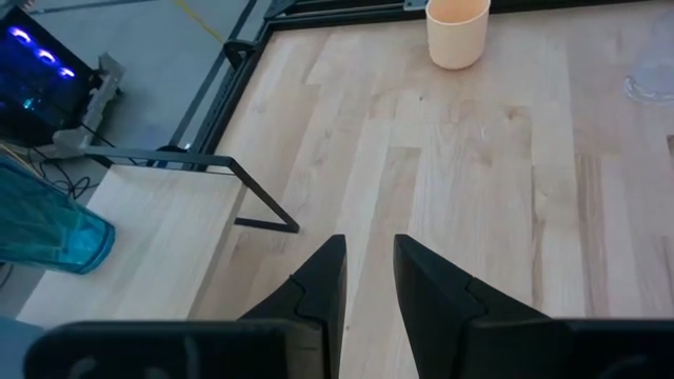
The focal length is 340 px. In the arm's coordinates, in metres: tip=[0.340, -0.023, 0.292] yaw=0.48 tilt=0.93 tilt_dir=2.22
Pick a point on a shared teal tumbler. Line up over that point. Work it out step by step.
Shared teal tumbler: pixel (57, 237)
Where the gripper would land: (413, 359)
Gap right in the image: about -0.296 m
Gap up in the image: about 0.086 m
Image right, in the arm's axes = (cos(yaw), sin(yaw)) = (cos(0.48), sin(0.48)) = (0.887, 0.462)
Image up, in the arm's axes = (-sin(yaw), cos(yaw)) = (-0.462, 0.887)
Move = gap right * image right + gap up * image up = -0.296 * (0.887, 0.462) + 0.086 * (-0.462, 0.887) = (-0.302, -0.060) m
Target = tip + move = (0.340, -0.023) + (-0.302, -0.060) = (0.038, -0.083) m
Distance to move = sqrt((-0.302)^2 + (-0.060)^2) = 0.308 m
Lined up before moving (within 0.02 m)? 0.308 >= 0.02, so no
